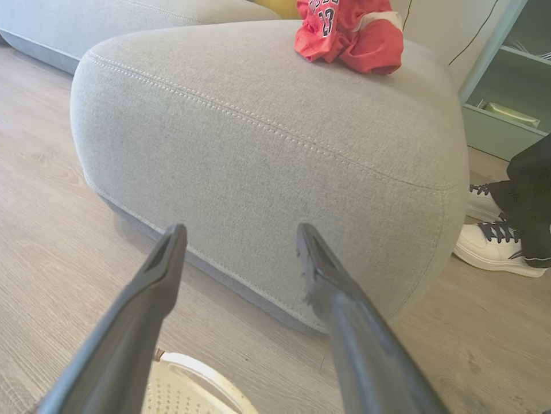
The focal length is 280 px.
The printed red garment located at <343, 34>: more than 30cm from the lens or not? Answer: yep
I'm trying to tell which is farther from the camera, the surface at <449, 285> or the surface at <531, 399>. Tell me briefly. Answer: The farther one is the surface at <449, 285>.
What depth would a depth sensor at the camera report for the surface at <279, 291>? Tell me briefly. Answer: 37.0cm from the camera.
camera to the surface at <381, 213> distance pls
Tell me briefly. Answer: Around 27.4cm.
